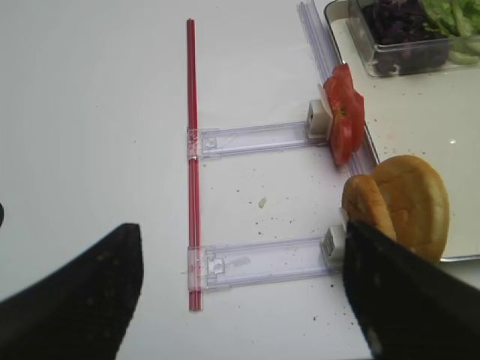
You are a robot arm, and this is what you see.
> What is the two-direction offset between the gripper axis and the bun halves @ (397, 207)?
Right 12.2 cm, down 6.6 cm.
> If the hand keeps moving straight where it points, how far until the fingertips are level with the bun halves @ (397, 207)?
Approx. 15.0 cm.
